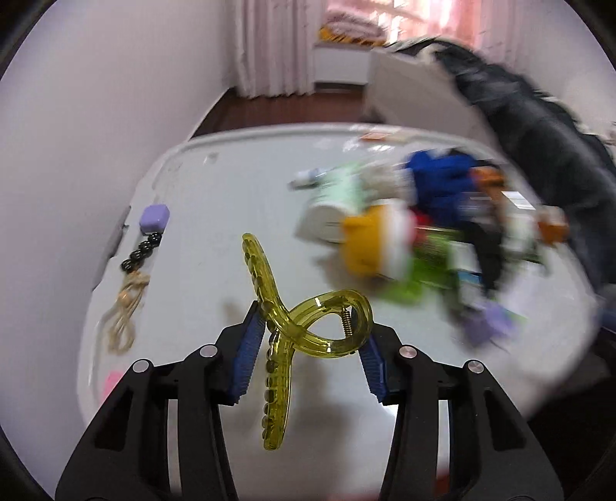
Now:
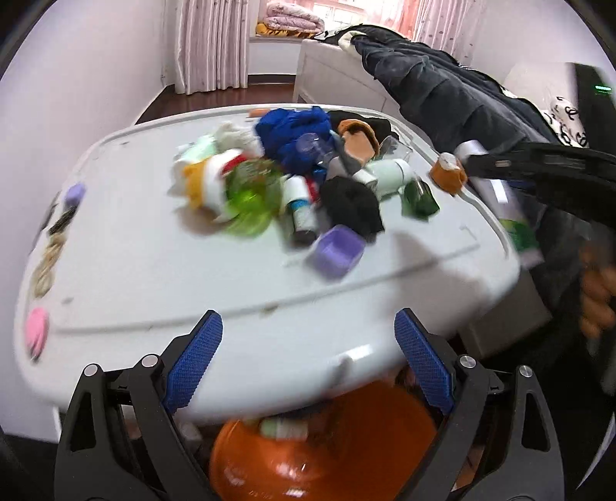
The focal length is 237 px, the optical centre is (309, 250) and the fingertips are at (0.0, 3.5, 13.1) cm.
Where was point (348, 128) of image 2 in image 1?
[490, 183]
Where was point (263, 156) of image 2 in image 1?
[416, 207]
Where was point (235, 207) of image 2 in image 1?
[411, 276]
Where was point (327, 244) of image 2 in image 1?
[501, 327]
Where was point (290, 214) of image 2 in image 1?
[449, 279]
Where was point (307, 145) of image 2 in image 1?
[466, 203]
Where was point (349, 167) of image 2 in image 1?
[502, 232]
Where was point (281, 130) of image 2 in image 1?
[434, 181]
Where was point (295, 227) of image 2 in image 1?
[460, 299]
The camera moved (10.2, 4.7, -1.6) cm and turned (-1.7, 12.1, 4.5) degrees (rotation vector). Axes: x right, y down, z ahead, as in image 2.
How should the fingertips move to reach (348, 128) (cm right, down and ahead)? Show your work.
Same point in image 1: (490, 183)
Lens distortion: too large to triangulate
Depth by eye ≈ 25.5 cm
Right of the camera ≈ 4.6 cm
Down from the camera ≈ -14.6 cm
Offset = (right, down, depth) - fingertips = (4.6, -14.6, 25.5) - (0.0, 3.5, 13.1) = (4.6, -18.1, 12.4) cm
Would closing now pinch that exact spot? no
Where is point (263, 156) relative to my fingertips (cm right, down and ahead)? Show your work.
Same point in image 1: (416, 207)
Lens distortion: too large to triangulate
Depth by eye ≈ 25.0 cm
Right of the camera ≈ -5.2 cm
Down from the camera ≈ -10.6 cm
Offset = (right, down, depth) - fingertips = (-5.2, -10.6, 25.0) - (0.0, 3.5, 13.1) = (-5.2, -14.1, 11.9) cm
Would closing now pinch that exact spot? no
